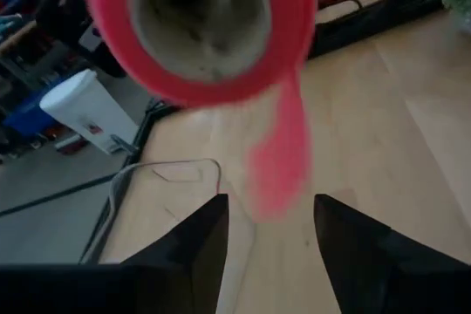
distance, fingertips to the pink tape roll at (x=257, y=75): 0.056 m
